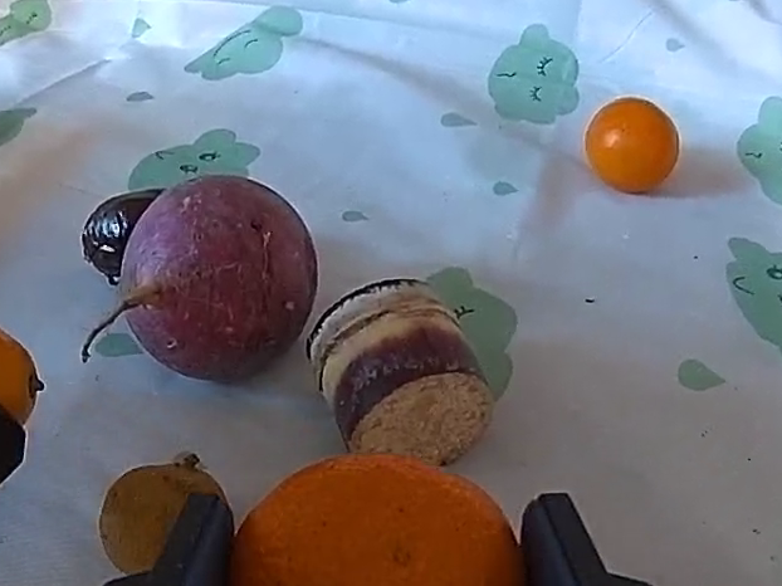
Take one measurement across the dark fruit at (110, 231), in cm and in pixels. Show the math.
Actual span ≈ 2.5 cm
Opposite edges: (93, 267), (130, 192)
Span in the image = sqrt((130 - 93)^2 + (267 - 192)^2) = 84 px
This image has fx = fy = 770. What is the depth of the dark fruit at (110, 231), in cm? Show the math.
Depth = focal length * actual span / span in the image = 770 * 2.5 / 84 = 22.9 cm
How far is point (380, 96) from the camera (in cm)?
33.0
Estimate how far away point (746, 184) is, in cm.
29.0
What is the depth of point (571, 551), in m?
0.100
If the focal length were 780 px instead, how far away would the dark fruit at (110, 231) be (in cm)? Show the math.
Depth = focal length * actual span / span in the image = 780 * 2.5 / 84 = 23.2 cm
